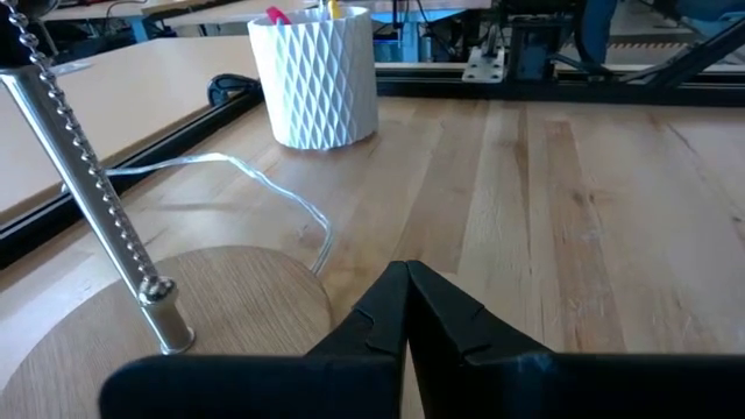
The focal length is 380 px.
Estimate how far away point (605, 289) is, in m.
0.21
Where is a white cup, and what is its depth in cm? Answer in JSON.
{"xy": [311, 52], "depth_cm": 32.6}
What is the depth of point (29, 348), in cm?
20.9
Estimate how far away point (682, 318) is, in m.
0.19
